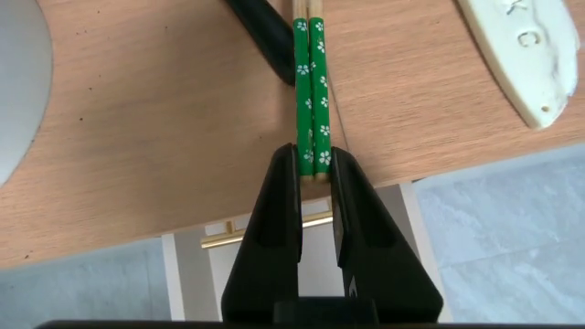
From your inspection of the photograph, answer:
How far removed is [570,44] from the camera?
0.154 m

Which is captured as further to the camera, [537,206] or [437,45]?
[537,206]

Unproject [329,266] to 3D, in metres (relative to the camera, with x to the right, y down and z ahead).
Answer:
(0.071, 0.183, 0.532)

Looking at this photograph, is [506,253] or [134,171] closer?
[134,171]

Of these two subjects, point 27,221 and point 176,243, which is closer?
point 27,221

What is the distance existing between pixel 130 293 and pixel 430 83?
1026 millimetres

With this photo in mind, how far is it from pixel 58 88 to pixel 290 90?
137mm

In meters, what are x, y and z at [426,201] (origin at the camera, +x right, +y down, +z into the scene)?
(0.405, 0.112, 0.885)

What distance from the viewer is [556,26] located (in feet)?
0.511

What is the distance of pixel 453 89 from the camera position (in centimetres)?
16.0

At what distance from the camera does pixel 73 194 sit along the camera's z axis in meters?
0.163

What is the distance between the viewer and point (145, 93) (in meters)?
0.174

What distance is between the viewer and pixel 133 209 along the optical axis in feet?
0.527

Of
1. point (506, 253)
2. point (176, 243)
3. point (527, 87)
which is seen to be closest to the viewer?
point (527, 87)

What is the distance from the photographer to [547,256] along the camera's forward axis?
0.841m

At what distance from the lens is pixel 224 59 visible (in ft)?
0.576

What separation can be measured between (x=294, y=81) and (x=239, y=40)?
4.5 centimetres

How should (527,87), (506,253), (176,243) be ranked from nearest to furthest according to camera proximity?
(527,87) → (176,243) → (506,253)

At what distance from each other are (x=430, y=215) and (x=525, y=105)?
2.651 ft

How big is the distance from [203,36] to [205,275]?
39.7cm

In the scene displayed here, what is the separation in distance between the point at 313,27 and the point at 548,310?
107.1cm

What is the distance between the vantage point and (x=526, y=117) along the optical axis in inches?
6.01

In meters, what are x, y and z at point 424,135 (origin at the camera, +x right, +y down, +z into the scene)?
(0.071, -0.015, 0.157)
